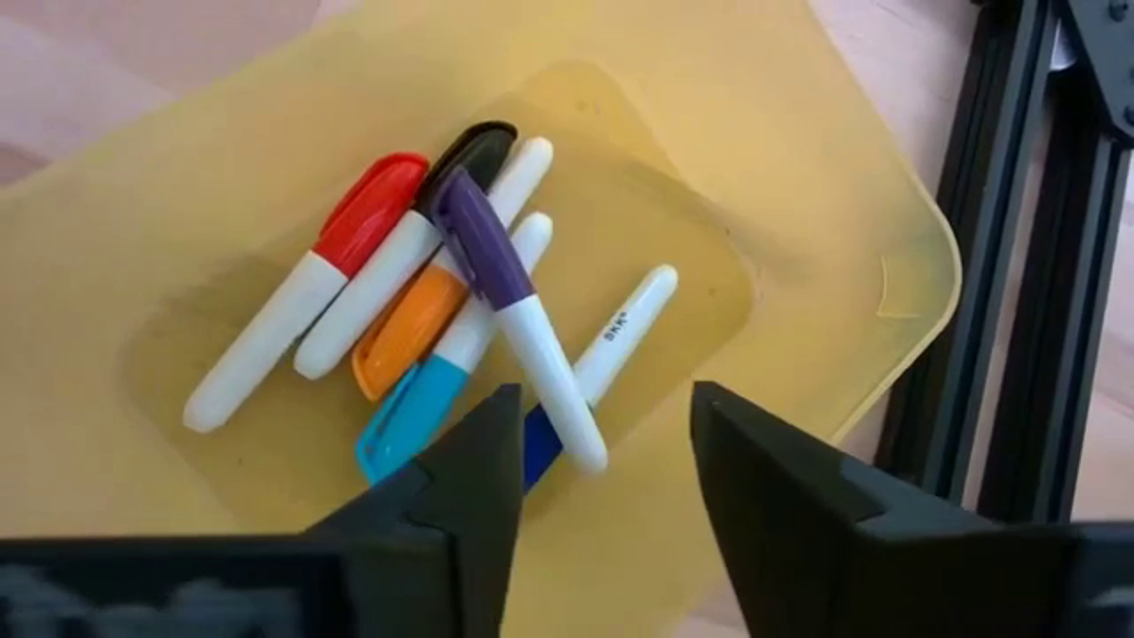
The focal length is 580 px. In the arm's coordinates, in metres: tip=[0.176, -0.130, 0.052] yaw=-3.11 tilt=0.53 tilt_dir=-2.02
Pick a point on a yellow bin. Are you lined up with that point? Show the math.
Yellow bin: at (851, 213)
Where the gripper would land: (564, 407)
Error right in the image ≈ 0.119 m
Error up in the image ≈ 0.070 m
Image right, in the arm's axes = (cos(yaw), sin(yaw)) = (cos(-3.11), sin(-3.11)) = (-1.000, -0.032)
Image up, in the arm's axes = (-sin(yaw), cos(yaw)) = (0.032, -1.000)
Move = error right · image right + error up · image up = 0.119 · (-1.000, -0.032) + 0.070 · (0.032, -1.000) = (-0.117, -0.074) m
Goal = tip + move = (0.176, -0.130) + (-0.117, -0.074) = (0.059, -0.204) m
Length of the move = √((-0.117)² + (-0.074)²) = 0.138 m
Lined up (within 0.02 m)? 0.138 ≥ 0.02, so no
